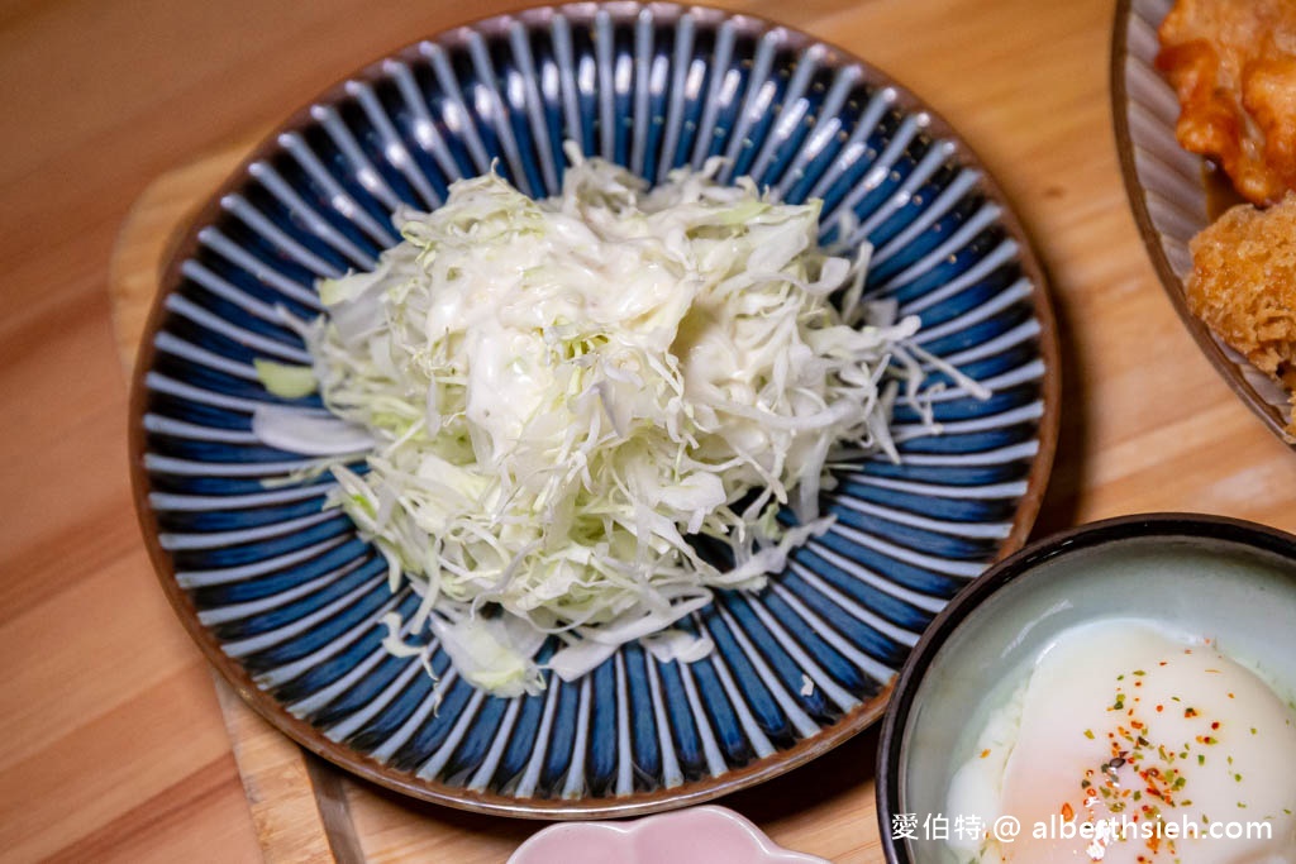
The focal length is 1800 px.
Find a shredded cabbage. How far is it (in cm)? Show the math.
Position in the image: (595, 407)
Endpoints: (336, 500), (916, 319)
Size in the image = √((916 - 336)² + (500 - 319)²) = 608 px
Actual size ≈ 12.3 cm
Distance = focal length · actual size / size in the image = 1800 · 12.3 / 608 = 36.4 cm
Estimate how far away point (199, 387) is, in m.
0.38
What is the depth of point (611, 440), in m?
0.35
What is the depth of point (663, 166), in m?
0.41
